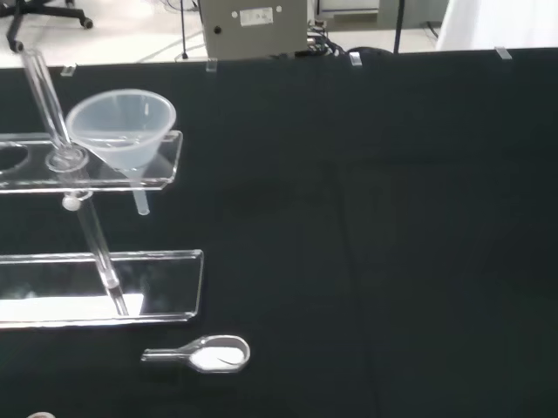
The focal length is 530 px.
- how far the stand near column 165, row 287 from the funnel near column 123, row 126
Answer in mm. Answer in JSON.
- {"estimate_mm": 203}
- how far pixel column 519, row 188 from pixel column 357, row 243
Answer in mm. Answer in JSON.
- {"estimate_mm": 251}
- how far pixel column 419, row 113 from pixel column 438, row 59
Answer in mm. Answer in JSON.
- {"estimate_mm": 196}
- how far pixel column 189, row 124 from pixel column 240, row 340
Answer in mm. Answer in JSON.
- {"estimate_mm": 430}
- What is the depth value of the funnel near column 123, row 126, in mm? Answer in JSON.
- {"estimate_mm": 486}
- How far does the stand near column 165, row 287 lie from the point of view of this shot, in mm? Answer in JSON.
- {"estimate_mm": 604}
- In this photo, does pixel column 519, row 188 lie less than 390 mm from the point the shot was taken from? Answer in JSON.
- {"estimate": false}
